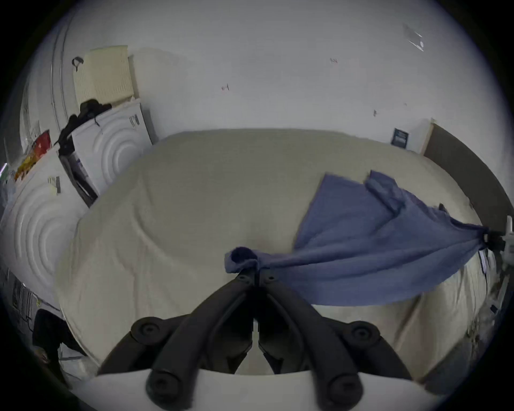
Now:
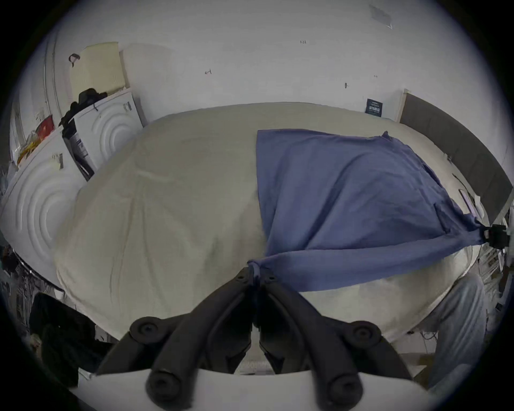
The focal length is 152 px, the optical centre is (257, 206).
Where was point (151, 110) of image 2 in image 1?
[162, 125]
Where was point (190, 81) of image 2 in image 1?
[205, 96]
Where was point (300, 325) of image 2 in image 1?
on the gripper
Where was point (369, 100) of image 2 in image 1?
[396, 130]
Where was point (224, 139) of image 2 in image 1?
[243, 199]
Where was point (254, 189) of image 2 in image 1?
hidden
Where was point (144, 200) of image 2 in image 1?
[149, 287]
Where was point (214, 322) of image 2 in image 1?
on the gripper
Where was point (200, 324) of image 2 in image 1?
on the gripper
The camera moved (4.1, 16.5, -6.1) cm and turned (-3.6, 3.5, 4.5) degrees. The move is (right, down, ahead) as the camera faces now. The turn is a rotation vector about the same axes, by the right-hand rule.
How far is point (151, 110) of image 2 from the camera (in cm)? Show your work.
In image 1: (162, 125)
Lens distortion: too large to triangulate
Depth: about 88.4 cm
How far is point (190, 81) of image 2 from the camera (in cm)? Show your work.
In image 1: (205, 96)
Lens distortion: too large to triangulate
Depth: about 76.9 cm
